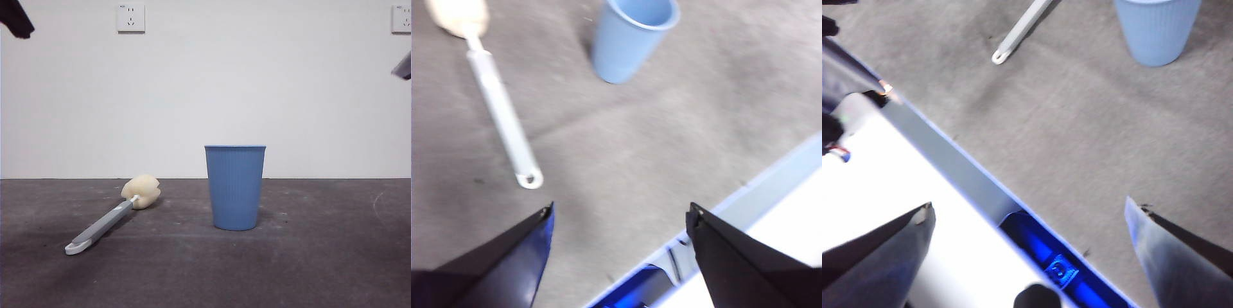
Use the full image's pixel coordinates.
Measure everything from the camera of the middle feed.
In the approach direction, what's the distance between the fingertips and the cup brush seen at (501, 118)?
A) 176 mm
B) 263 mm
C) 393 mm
A
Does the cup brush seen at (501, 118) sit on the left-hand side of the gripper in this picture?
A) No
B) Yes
B
